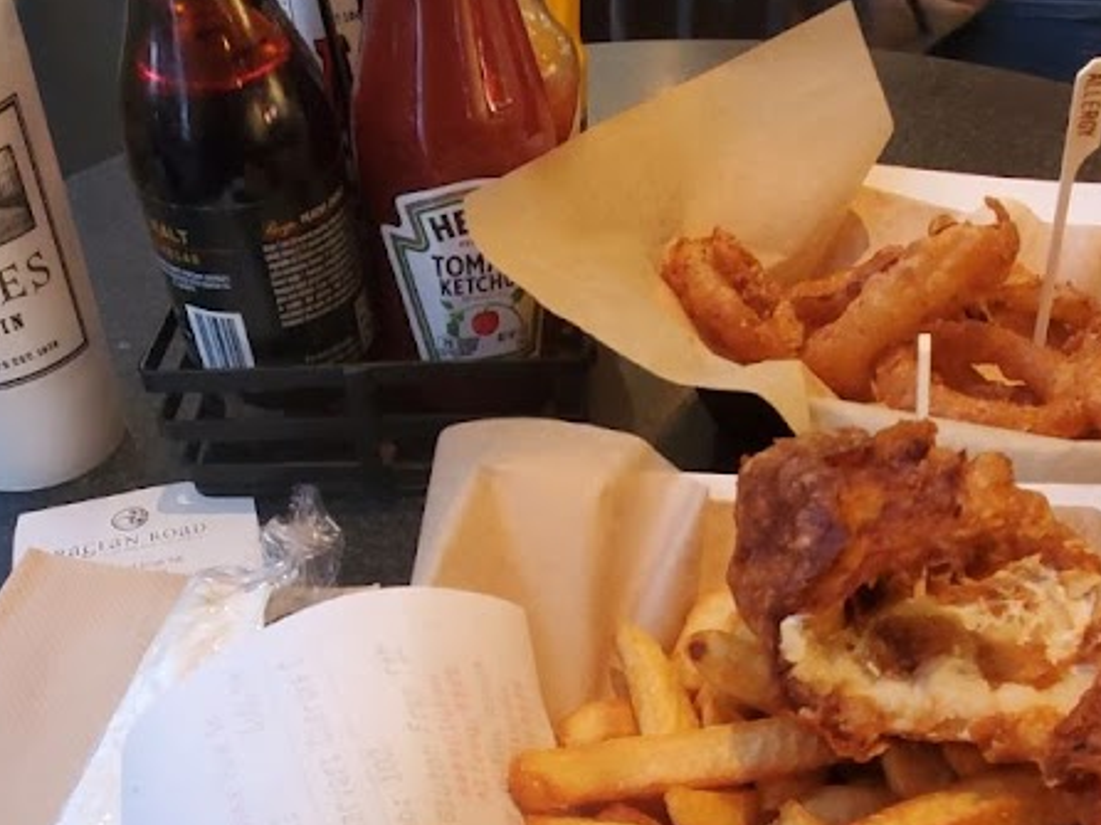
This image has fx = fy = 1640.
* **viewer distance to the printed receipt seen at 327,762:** 15 inches
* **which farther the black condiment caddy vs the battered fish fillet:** The black condiment caddy
